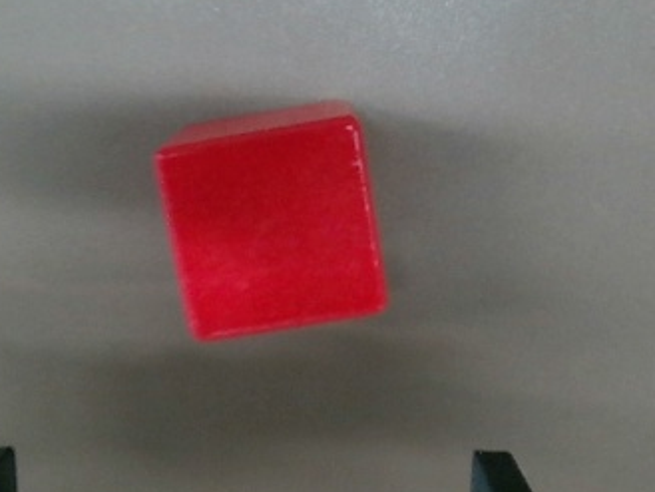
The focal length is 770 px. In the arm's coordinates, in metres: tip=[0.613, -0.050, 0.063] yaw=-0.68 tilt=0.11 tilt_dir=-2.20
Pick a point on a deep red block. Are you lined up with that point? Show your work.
Deep red block: at (269, 222)
Going straight down, the gripper lands at: (260, 327)
Offset right in the image ≈ 0.006 m
Offset up in the image ≈ 0.047 m
Image right, in the arm's axes = (cos(yaw), sin(yaw)) = (cos(-0.68), sin(-0.68)) = (0.778, -0.629)
Image up, in the arm's axes = (-sin(yaw), cos(yaw)) = (0.629, 0.778)
Move = offset right × image right + offset up × image up = 0.006 × (0.778, -0.629) + 0.047 × (0.629, 0.778) = (0.034, 0.033) m
Target = tip + move = (0.613, -0.050) + (0.034, 0.033) = (0.647, -0.017) m
Distance to move = √(0.034² + 0.033²) = 0.047 m
Lined up (within 0.02 m)? 0.047 ≥ 0.02, so no
